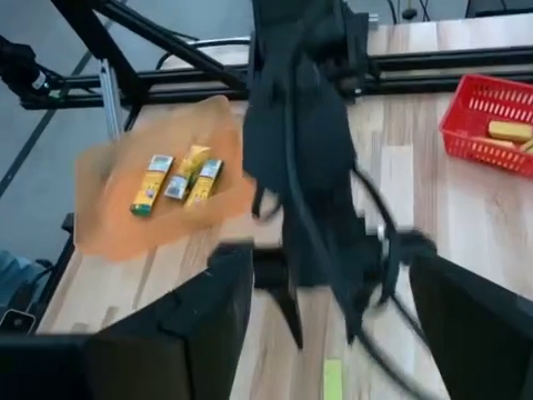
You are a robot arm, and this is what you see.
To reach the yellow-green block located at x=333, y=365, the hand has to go right.
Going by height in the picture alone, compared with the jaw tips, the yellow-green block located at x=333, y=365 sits lower.
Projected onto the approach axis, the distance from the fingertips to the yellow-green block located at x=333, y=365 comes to 21.7 centimetres.
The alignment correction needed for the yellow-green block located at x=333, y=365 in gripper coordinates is 2.9 centimetres to the right and 25.7 centimetres down.
